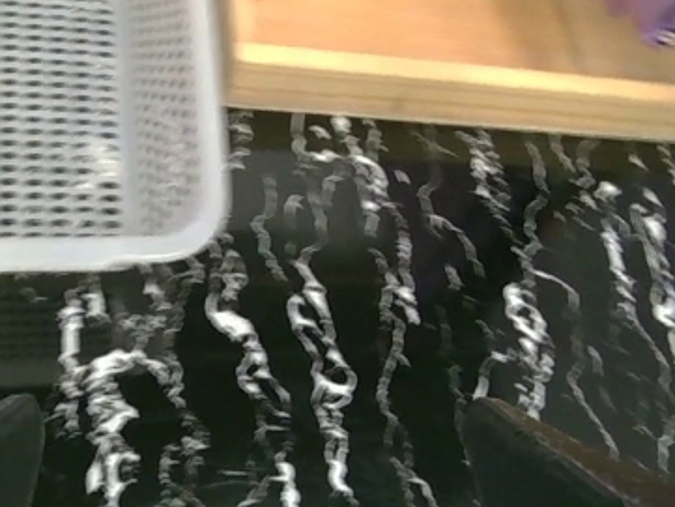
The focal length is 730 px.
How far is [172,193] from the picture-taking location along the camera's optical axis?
1.362ft

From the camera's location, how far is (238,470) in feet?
1.400

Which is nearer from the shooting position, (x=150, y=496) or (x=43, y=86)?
(x=150, y=496)

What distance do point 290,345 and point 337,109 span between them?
191 mm

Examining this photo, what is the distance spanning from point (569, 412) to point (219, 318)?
0.839ft

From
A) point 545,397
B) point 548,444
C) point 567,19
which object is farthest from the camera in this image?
point 567,19

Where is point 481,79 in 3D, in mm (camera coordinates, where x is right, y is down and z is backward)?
(105, -128, -563)

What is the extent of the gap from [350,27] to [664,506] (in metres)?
0.552

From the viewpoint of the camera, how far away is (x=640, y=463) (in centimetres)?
52.4

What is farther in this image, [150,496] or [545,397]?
[545,397]

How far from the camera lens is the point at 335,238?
519 mm

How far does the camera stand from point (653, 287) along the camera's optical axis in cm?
59.7

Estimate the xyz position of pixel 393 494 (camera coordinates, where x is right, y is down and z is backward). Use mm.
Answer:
(35, 152, -453)

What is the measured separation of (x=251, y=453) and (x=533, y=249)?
27.4cm

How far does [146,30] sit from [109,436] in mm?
268

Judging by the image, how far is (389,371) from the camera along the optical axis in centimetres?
48.9

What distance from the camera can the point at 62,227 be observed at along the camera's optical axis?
44.9 centimetres

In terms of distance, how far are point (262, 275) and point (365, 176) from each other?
0.118m

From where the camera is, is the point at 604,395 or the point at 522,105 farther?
the point at 522,105

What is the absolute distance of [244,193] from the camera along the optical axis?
1.670 feet

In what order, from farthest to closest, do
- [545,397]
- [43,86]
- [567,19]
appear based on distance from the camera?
[567,19], [545,397], [43,86]

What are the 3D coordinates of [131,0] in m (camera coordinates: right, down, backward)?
(-0.148, -0.180, -0.523)

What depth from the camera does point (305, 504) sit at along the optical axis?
0.432 meters
